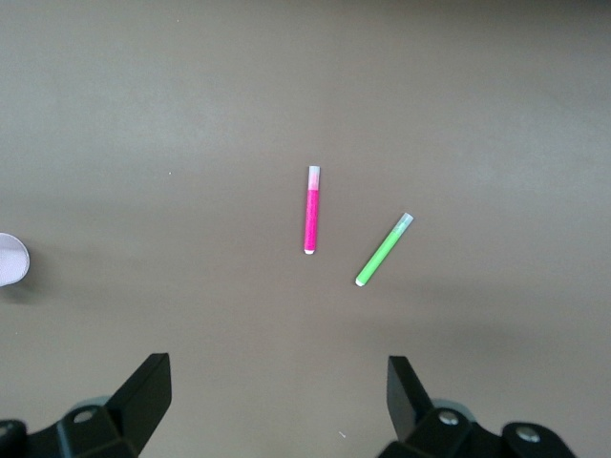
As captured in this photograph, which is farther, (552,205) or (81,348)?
(81,348)

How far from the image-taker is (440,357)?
1.947ft

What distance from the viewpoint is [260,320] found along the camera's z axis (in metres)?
0.589

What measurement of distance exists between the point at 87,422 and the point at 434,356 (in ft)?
1.895

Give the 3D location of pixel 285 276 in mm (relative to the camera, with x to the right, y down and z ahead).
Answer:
(-34, 72, 580)

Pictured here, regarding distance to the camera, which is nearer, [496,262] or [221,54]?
[221,54]

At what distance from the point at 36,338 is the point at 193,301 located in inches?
10.58

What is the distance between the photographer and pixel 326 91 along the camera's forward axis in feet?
1.778

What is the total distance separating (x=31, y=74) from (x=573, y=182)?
829 mm

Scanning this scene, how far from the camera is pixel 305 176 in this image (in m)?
0.559

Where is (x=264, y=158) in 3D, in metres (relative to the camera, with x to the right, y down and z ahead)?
(-0.065, -0.108, 0.556)

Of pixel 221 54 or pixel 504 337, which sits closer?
pixel 221 54

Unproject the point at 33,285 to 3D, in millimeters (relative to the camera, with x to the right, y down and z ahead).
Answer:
(-439, 89, 586)

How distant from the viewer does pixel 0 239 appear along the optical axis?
56.3 cm

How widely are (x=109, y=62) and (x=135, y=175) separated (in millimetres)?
167

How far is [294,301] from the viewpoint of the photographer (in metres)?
0.585

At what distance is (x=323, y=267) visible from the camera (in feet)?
1.896

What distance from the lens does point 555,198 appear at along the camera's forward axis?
0.559m

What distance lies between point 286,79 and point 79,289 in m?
0.462

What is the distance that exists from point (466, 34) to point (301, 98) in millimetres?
255

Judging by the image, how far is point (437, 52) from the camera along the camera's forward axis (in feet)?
1.747
